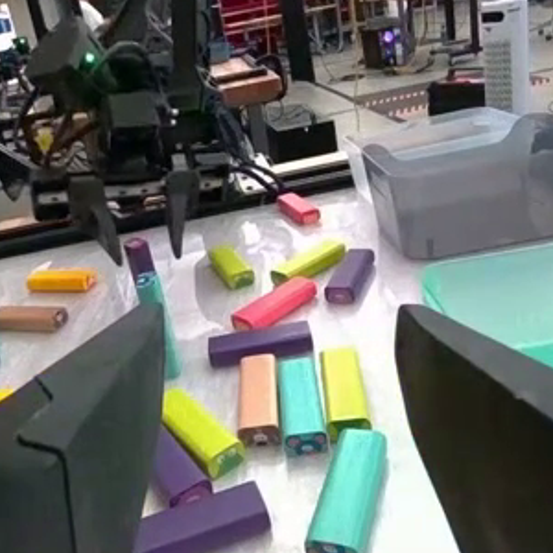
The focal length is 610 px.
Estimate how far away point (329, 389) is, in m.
0.369
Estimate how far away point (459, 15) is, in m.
4.496
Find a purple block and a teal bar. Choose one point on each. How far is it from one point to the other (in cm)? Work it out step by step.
Purple block: at (222, 518), depth ≈ 29.1 cm
Teal bar: at (340, 526), depth ≈ 27.3 cm
Gap across the image ≈ 5.4 cm
Depth gap = 29.1 - 27.3 = 1.8 cm
Total distance = √(gap across the image² + depth gap²) = √(5.4² + 1.8²) = 5.7 cm
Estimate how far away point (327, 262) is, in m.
0.558
